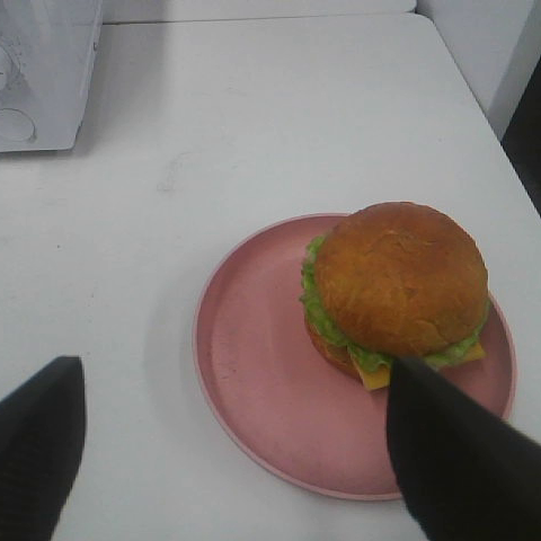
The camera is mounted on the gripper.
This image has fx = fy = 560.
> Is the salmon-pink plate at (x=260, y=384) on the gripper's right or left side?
The salmon-pink plate at (x=260, y=384) is positioned to the gripper's right.
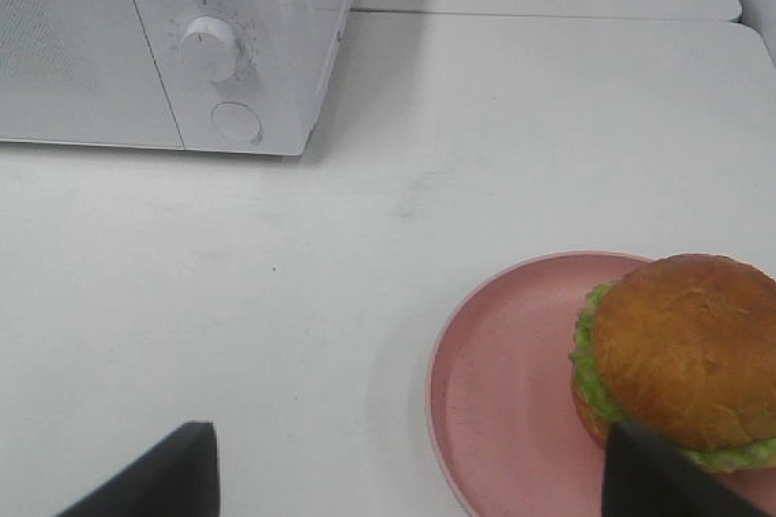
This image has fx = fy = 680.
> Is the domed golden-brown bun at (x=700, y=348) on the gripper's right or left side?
The domed golden-brown bun at (x=700, y=348) is positioned to the gripper's right.
